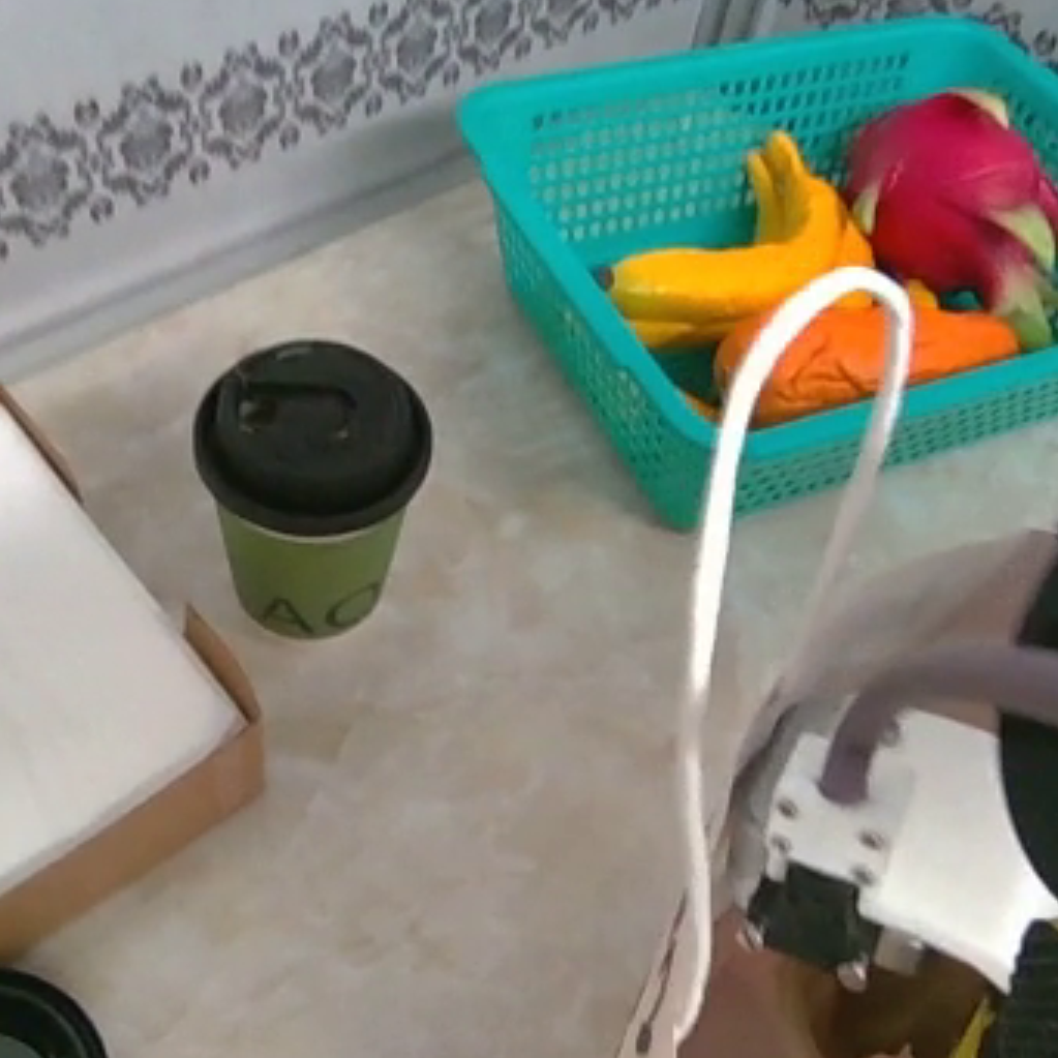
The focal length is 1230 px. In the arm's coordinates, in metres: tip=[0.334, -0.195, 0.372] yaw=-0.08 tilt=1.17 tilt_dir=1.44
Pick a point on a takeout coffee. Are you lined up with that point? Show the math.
Takeout coffee: pixel (308, 501)
Spot straight below the gripper: below the picture
Gap right in the picture ≈ -0.022 m
Gap up in the picture ≈ 0.253 m
Picture right, in the arm's axes = (cos(yaw), sin(yaw)) = (cos(-0.08), sin(-0.08)) = (0.997, -0.080)
Picture up, in the arm's axes = (-sin(yaw), cos(yaw)) = (0.080, 0.997)
Move = gap right × picture right + gap up × picture up = -0.022 × (0.997, -0.080) + 0.253 × (0.080, 0.997) = (-0.002, 0.254) m
Goal = tip + move = (0.334, -0.195) + (-0.002, 0.254) = (0.332, 0.059) m
Distance to move = √((-0.002)² + 0.254²) = 0.254 m
Lined up (within 0.02 m)? 0.254 ≥ 0.02, so no
